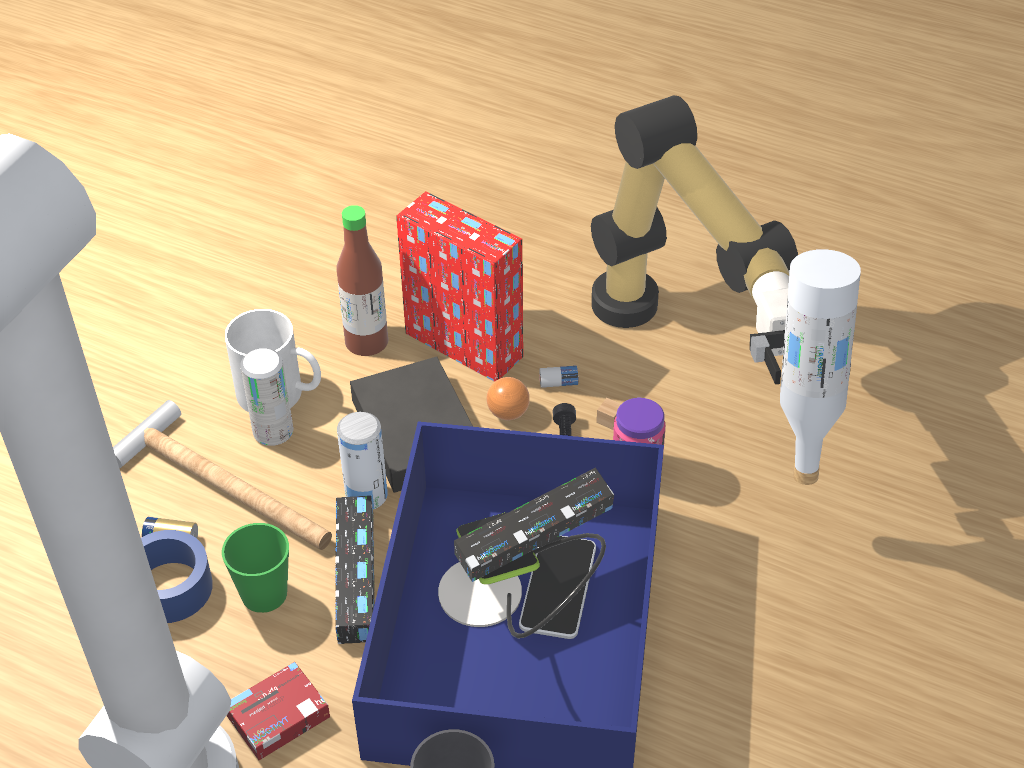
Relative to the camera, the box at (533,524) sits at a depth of 191 centimeters.
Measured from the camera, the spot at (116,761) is 168 centimeters away.
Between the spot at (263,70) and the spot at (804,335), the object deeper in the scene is the spot at (263,70).
